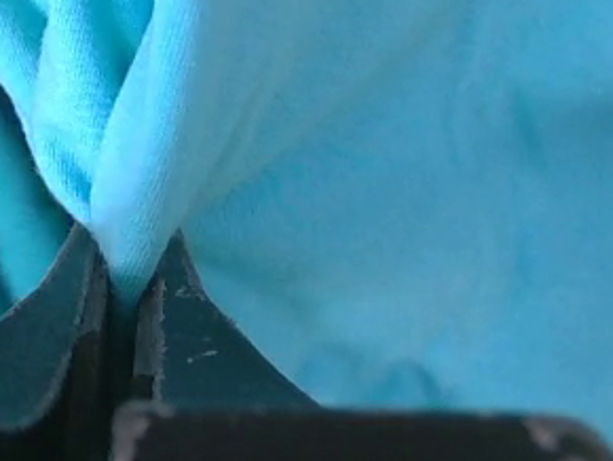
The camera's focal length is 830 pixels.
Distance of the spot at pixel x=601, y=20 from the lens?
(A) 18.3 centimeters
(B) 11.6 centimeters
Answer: A
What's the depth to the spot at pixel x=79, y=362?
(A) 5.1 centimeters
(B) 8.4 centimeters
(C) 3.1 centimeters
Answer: B
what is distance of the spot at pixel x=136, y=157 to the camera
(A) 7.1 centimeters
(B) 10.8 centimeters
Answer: B
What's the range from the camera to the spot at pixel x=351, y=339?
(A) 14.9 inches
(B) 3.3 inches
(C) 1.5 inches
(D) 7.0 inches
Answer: D
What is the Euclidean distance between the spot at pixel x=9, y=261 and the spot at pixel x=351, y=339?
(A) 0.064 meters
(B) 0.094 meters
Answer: B
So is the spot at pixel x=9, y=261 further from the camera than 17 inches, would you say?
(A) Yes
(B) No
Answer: B
